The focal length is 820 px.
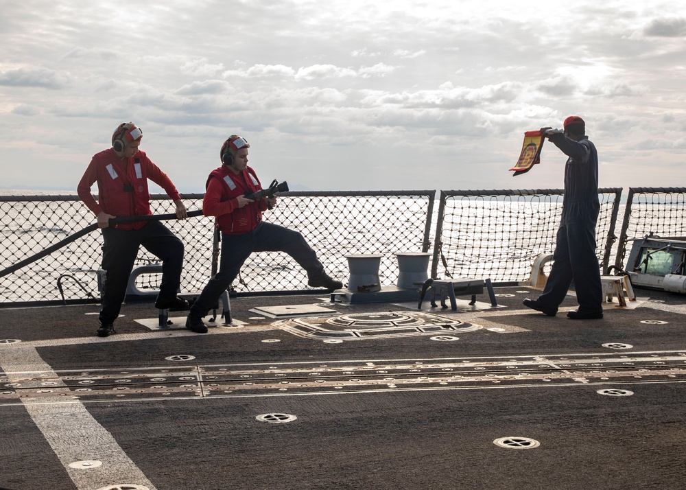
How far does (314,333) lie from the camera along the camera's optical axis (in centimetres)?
765

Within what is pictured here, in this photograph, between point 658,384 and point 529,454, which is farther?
point 658,384

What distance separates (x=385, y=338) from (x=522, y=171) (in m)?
2.31

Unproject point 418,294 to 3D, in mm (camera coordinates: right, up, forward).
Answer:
(891, -585, 9633)

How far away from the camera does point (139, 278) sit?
896 inches

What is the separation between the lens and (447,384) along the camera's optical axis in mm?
5637

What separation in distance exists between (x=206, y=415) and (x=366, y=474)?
4.55ft

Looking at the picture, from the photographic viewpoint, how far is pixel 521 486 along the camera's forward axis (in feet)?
12.1

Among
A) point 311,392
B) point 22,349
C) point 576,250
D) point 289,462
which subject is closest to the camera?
point 289,462

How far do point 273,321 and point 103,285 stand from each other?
1941mm

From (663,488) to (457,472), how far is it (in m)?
0.91

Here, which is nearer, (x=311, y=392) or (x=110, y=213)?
(x=311, y=392)

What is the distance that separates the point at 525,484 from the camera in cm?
373

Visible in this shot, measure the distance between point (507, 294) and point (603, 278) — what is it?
1369mm

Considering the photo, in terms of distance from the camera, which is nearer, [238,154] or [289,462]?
[289,462]

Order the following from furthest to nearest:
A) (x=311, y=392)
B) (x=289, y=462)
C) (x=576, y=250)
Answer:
(x=576, y=250) > (x=311, y=392) > (x=289, y=462)

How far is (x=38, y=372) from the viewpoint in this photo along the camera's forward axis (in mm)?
6094

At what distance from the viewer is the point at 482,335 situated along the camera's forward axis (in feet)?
24.7

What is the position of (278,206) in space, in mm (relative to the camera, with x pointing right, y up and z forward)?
(-763, 461, 9742)

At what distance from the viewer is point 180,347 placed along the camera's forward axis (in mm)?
7062

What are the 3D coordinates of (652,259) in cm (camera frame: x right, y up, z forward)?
(421, -20, 1115)

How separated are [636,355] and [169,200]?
568 cm

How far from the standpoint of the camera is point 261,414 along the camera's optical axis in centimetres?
491
